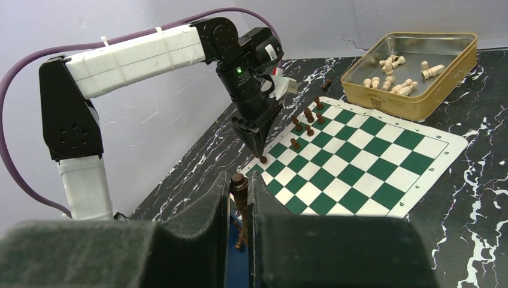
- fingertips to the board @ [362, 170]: 14.4 inches
